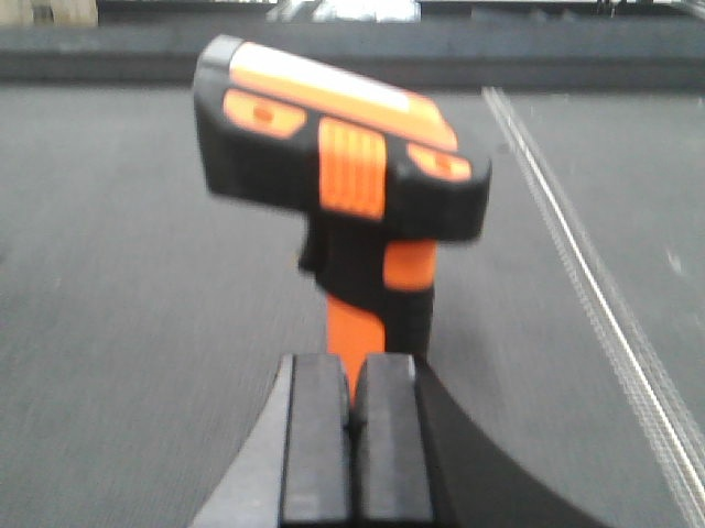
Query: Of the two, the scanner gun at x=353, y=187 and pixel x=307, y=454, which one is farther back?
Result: scanner gun at x=353, y=187
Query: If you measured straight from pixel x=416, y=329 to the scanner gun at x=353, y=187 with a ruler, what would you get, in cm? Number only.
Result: 8.2
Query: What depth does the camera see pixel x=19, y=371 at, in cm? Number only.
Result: 31.6
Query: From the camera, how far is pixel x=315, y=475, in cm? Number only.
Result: 8.2
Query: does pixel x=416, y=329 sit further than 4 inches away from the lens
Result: yes
